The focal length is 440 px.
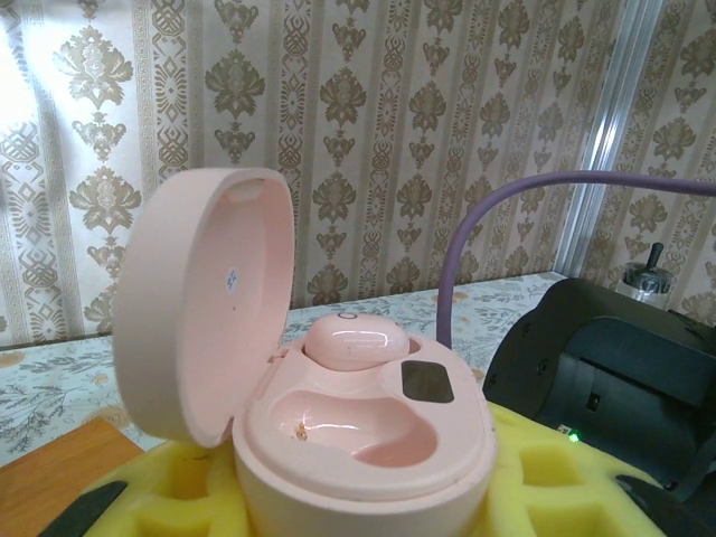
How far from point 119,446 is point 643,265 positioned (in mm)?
687

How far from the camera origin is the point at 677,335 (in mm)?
146

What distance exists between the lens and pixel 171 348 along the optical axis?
48 millimetres

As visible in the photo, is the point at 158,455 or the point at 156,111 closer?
the point at 158,455

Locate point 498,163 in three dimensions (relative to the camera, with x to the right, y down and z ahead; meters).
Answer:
(0.238, -0.183, 0.757)

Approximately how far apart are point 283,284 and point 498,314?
63.9cm

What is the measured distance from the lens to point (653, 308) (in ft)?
0.550

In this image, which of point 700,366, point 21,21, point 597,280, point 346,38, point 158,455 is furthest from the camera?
point 597,280

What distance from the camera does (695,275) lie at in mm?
746

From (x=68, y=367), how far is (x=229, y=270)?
1.573 ft

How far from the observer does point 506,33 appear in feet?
2.185

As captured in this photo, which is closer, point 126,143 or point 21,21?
point 21,21

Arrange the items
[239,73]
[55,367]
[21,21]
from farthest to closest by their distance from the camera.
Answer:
[239,73] > [55,367] > [21,21]

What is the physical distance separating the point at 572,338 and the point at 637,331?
2.0cm

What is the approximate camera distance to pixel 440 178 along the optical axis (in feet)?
2.312

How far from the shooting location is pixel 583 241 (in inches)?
35.75

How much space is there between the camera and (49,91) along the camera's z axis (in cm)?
42.2

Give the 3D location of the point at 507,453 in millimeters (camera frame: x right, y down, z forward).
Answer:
(22, 28, 65)

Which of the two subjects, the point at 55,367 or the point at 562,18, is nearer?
the point at 55,367

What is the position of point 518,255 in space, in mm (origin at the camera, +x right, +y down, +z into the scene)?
(315, -27, 876)

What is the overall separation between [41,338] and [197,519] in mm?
562

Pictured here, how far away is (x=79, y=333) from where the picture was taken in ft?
1.683
